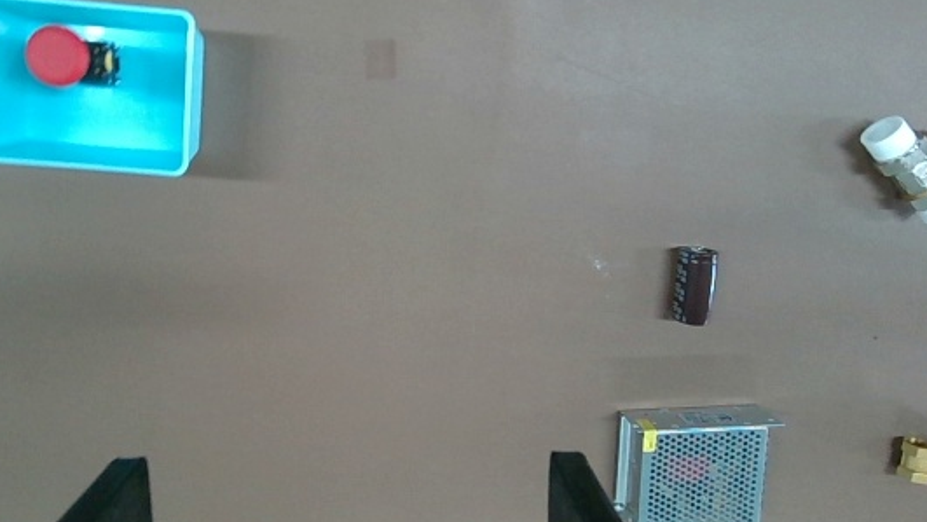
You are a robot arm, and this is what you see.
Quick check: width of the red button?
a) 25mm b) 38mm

b)

